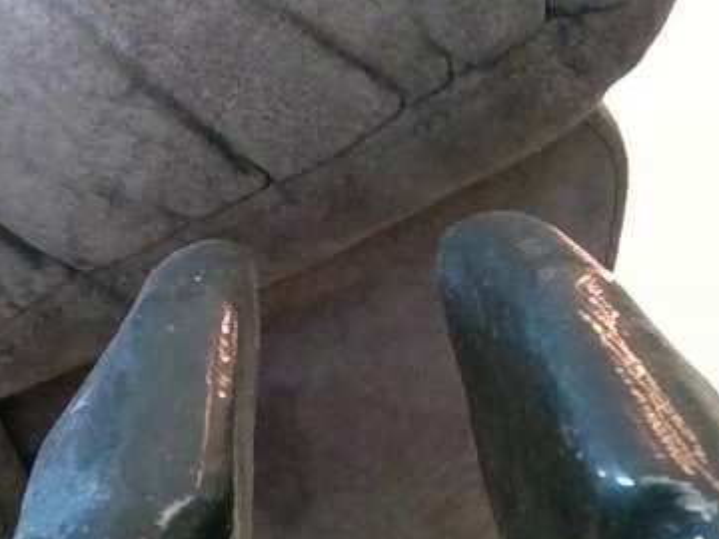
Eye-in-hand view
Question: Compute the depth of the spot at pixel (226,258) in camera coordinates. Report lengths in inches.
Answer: About 3.6 in

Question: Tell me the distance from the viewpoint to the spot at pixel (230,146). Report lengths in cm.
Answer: About 17.8 cm

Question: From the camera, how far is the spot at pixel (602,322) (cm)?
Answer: About 7.2 cm

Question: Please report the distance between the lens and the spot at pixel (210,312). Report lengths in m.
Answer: About 0.075 m

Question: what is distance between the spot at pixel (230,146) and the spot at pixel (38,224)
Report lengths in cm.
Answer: About 5.0 cm

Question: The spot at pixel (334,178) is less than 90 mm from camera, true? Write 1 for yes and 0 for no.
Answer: 0

